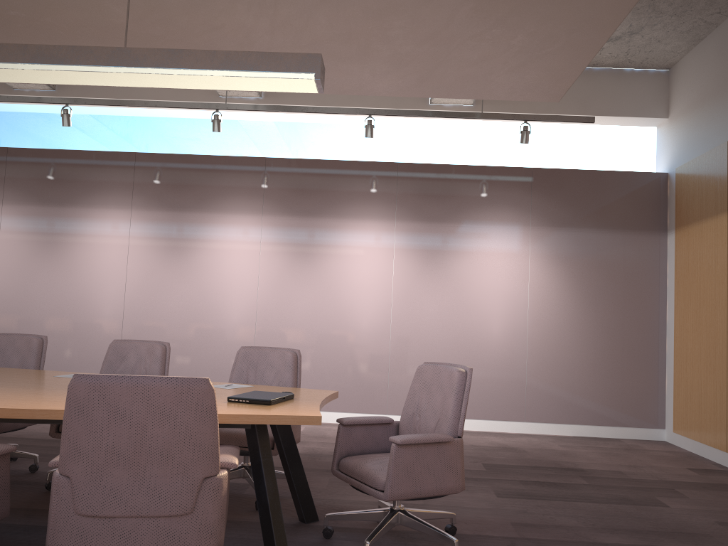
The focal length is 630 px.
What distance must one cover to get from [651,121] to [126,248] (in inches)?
250

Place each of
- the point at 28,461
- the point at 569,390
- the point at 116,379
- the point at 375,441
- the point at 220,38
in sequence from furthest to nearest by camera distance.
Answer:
the point at 569,390, the point at 28,461, the point at 220,38, the point at 375,441, the point at 116,379

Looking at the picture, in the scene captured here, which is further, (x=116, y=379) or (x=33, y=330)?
(x=33, y=330)

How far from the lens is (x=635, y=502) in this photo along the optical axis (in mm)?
4403

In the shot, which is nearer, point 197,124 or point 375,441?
point 375,441

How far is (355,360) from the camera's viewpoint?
23.6ft

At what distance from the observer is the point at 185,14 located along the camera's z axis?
409cm

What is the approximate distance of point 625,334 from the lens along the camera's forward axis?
713 centimetres

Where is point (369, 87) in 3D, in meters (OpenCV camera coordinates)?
(0.04, -1.53, 5.20)

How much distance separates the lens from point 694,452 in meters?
6.38

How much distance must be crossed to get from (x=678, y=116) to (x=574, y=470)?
4.21 m

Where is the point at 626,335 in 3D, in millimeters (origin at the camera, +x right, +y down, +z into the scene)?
(2972, 704, 7132)

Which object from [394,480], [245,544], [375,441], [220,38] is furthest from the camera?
[220,38]

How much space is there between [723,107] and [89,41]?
569 centimetres

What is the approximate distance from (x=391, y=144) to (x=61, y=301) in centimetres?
433

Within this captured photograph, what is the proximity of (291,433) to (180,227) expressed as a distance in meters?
4.47

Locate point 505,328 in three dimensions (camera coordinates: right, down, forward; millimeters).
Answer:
(1615, 636, 7180)

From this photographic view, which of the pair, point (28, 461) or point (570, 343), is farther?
point (570, 343)

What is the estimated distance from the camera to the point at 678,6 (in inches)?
234

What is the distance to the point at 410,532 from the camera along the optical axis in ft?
11.6

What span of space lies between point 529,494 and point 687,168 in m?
4.22

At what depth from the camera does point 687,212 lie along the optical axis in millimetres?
6727

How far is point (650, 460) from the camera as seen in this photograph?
19.4ft
